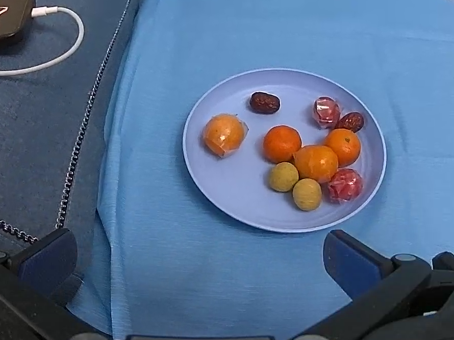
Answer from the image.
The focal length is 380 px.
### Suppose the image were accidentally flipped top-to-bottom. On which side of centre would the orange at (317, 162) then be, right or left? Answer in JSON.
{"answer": "right"}

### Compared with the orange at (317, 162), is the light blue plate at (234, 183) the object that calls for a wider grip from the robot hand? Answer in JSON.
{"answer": "yes"}

